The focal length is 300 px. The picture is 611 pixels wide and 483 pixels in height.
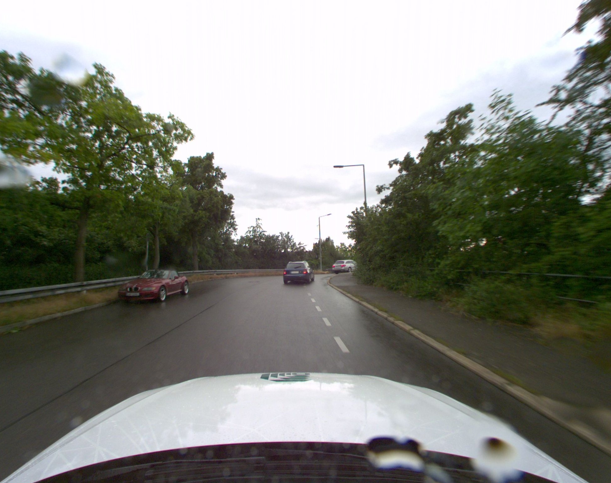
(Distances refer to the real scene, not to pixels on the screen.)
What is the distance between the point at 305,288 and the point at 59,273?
12.2 meters

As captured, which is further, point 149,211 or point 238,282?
point 238,282

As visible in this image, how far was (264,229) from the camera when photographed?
3976 centimetres

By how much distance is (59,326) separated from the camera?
8.29 meters

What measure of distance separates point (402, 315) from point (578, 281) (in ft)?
10.8

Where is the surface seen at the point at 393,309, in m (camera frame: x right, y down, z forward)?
(2.38, 1.87, 8.47)

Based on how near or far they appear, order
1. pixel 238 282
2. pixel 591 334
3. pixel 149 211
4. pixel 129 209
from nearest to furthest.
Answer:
pixel 591 334
pixel 129 209
pixel 149 211
pixel 238 282

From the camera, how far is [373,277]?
1739 cm

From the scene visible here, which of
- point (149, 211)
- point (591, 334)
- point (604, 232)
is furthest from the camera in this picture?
point (149, 211)

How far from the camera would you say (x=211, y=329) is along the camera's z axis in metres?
6.52

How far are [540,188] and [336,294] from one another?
741cm

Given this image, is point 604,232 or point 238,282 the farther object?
point 238,282

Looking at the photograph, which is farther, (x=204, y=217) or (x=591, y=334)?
(x=204, y=217)

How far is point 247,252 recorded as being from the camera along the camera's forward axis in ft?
117

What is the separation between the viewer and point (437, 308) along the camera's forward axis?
851cm

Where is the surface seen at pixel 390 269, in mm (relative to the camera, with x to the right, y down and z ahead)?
(4108, 1387, 15259)

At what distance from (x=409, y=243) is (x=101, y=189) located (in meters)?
13.0

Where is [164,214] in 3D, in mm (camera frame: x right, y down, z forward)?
(-7273, -1342, 14949)

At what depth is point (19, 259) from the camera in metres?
12.4

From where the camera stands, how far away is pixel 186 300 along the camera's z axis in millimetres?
11455

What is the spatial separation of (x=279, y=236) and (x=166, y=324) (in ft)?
119

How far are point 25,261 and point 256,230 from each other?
2813cm

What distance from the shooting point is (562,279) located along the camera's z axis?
6.62 m
